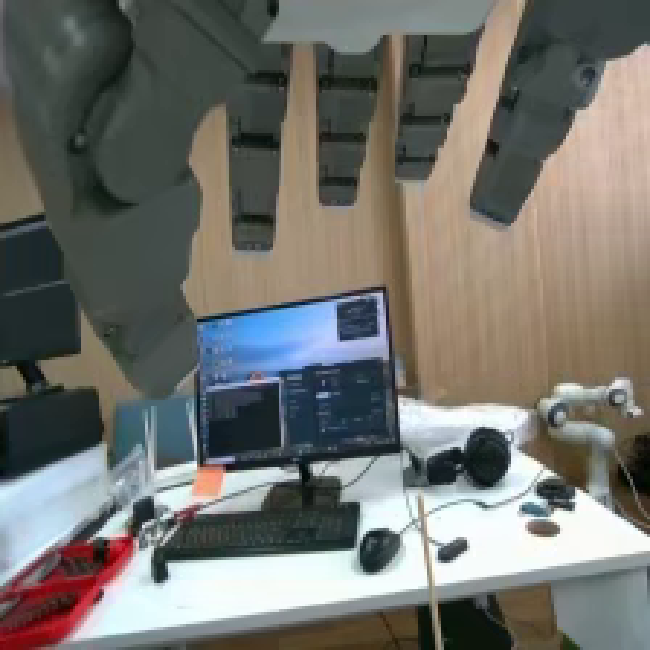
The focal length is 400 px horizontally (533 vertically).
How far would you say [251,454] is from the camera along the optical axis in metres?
1.052

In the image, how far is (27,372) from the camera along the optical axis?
1174 millimetres

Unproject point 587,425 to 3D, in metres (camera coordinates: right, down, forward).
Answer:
(1.537, 0.455, 2.346)

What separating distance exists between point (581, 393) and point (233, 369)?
2.180 metres

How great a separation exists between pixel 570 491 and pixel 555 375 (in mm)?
1978

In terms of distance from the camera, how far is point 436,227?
8.127 ft

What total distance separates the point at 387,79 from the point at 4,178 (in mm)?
2538

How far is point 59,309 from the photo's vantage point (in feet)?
3.639

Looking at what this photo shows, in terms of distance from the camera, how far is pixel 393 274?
264.7 centimetres

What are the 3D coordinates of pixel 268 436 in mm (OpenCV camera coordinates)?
(-160, 225, 1049)

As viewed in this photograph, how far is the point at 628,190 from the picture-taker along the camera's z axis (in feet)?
8.522

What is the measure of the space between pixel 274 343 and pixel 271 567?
1.440 feet

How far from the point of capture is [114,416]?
2.637 metres

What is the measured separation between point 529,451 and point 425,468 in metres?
1.787

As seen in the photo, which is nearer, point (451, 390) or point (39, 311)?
point (39, 311)

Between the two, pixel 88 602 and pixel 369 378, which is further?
pixel 369 378

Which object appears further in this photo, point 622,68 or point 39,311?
point 622,68

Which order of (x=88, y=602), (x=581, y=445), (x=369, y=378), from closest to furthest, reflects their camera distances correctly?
(x=88, y=602), (x=369, y=378), (x=581, y=445)

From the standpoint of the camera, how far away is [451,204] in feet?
8.119

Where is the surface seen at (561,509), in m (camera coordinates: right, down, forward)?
(0.475, 0.286, 0.807)

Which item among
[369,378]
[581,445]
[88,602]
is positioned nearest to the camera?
[88,602]

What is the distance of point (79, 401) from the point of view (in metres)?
1.190

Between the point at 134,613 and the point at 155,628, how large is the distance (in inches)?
2.86
